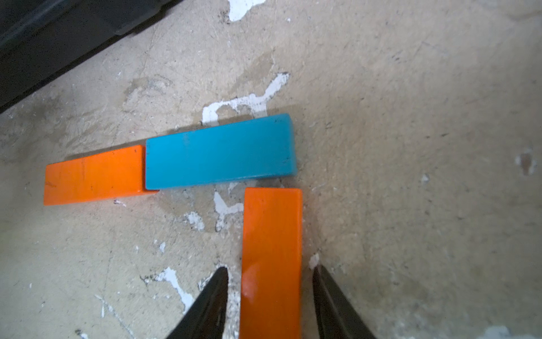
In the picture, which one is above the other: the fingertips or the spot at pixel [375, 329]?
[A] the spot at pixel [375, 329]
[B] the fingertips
B

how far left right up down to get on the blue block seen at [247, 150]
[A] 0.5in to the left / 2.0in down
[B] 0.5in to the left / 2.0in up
B

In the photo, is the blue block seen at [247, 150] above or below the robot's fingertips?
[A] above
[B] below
A

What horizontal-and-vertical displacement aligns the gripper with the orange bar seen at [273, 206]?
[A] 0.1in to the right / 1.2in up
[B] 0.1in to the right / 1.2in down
A

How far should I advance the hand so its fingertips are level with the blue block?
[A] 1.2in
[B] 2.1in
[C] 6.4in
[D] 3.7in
A

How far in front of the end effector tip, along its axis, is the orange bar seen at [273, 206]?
0.5in

